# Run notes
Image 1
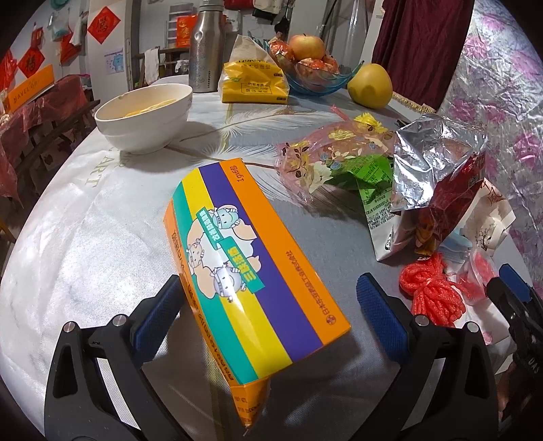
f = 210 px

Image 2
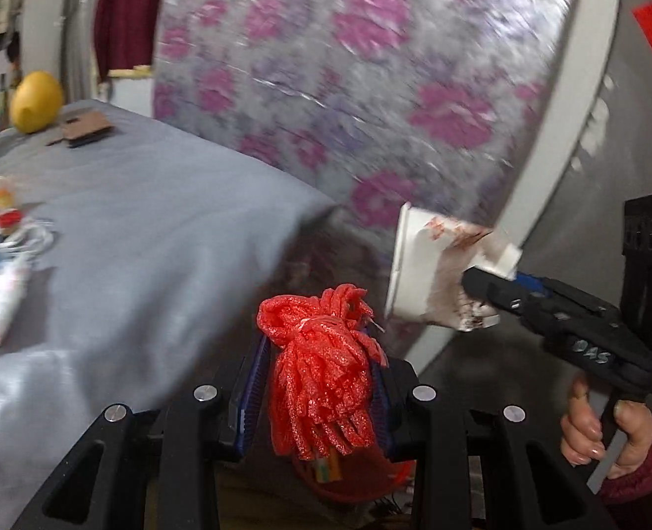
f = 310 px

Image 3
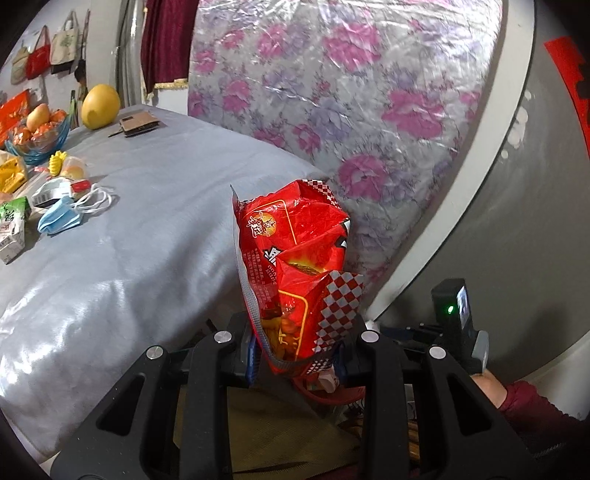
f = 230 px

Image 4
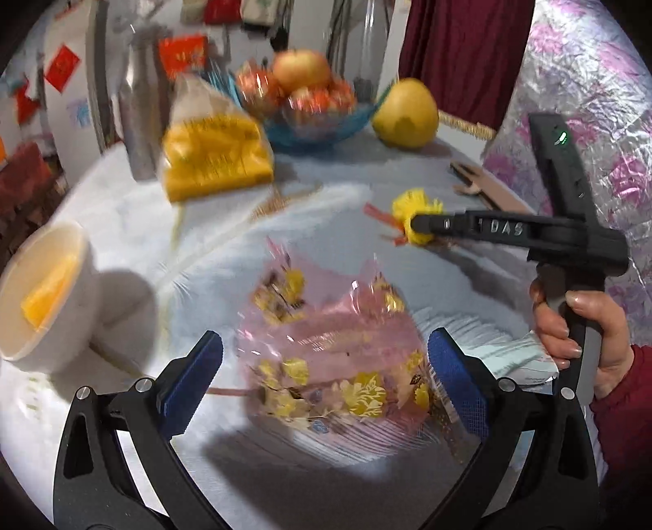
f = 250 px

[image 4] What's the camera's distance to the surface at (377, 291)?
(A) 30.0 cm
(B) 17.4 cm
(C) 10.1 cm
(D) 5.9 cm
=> B
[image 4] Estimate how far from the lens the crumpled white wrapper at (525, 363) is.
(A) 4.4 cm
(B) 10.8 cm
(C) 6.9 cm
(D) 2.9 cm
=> B
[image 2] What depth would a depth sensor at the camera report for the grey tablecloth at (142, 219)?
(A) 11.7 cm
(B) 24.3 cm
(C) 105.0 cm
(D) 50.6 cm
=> B
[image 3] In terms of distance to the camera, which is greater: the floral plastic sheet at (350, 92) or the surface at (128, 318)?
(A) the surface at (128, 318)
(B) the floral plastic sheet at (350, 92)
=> B
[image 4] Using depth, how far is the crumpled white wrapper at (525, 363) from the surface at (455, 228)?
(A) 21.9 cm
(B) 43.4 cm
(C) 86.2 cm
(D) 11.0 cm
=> D
